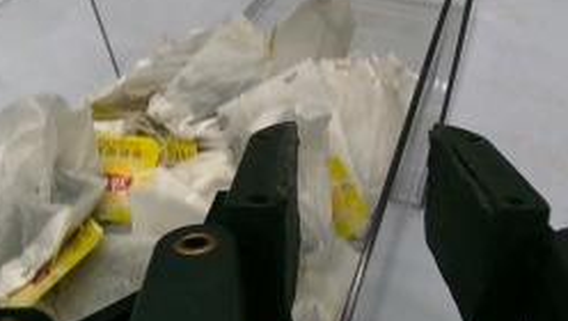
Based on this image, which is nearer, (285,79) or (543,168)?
(285,79)

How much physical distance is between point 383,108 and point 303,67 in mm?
31

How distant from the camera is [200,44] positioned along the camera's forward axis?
0.220m

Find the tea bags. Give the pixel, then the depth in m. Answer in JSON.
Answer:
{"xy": [177, 115], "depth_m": 0.189}

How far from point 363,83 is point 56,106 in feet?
0.319

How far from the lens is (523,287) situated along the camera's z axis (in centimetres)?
7.3

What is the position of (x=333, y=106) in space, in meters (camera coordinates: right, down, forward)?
(0.017, -0.018, 0.169)

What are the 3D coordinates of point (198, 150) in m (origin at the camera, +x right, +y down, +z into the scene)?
(-0.032, -0.004, 0.190)

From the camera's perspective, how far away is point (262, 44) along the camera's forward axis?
204 millimetres

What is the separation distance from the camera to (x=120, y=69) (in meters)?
0.241

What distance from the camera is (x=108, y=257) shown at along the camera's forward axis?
5.66 inches

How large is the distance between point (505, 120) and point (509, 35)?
0.086m

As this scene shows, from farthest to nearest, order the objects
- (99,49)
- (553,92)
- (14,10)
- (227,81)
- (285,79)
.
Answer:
(14,10), (99,49), (553,92), (227,81), (285,79)

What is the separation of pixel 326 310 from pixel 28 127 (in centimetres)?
10.3

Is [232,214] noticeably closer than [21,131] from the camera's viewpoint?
Yes

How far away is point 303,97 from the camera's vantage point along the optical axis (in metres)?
0.170

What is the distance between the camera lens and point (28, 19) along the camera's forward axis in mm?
367

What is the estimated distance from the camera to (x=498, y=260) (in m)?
0.073

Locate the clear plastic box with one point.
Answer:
(461,12)
